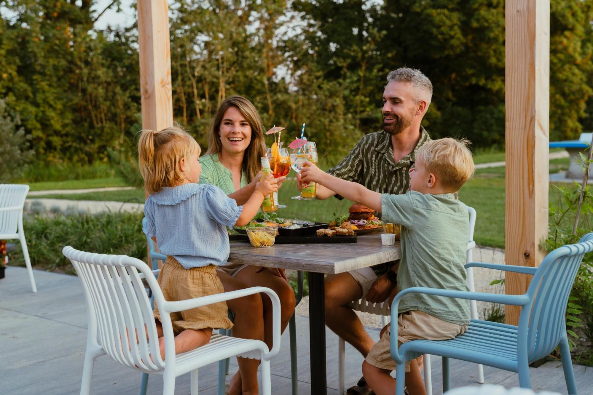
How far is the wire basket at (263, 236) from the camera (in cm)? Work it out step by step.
Endpoints: (247, 234), (277, 233)
Physical span ≈ 12.2 cm
Span in pixels = √((277 - 247)² + (234 - 233)²) = 30 px
Focal length ≈ 640 px
Depth = focal length × physical span / span in pixels = 640 × 12.2 / 30 = 260.3 cm
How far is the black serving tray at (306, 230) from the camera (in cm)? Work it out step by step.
Endpoints: (278, 233), (328, 226)
Physical span ≈ 21.3 cm
Span in pixels = √((328 - 278)² + (233 - 226)²) = 50 px
Depth = focal length × physical span / span in pixels = 640 × 21.3 / 50 = 272.6 cm
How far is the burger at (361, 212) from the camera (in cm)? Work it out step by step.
Endpoints: (348, 211), (375, 212)
Physical span ≈ 12.4 cm
Span in pixels = √((375 - 348)² + (212 - 211)²) = 27 px
Depth = focal length × physical span / span in pixels = 640 × 12.4 / 27 = 293.9 cm
